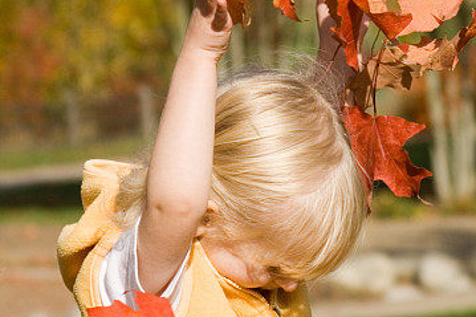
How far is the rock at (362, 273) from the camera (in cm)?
1277.0
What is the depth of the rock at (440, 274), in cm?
1286.2
